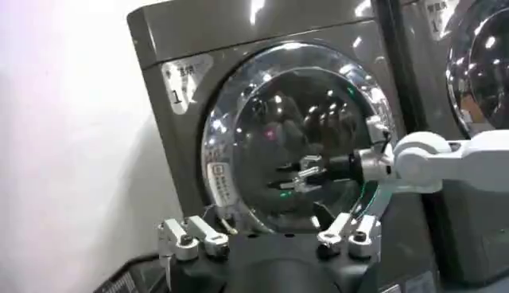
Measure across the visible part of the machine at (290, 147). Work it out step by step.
True size ≈ 70.7 cm
Edges: (172, 174), (402, 122)
Apparent size = √((402 − 172)² + (174 − 122)²) = 236 px
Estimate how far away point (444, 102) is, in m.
0.838
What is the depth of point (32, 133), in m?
1.412
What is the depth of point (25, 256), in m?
1.371
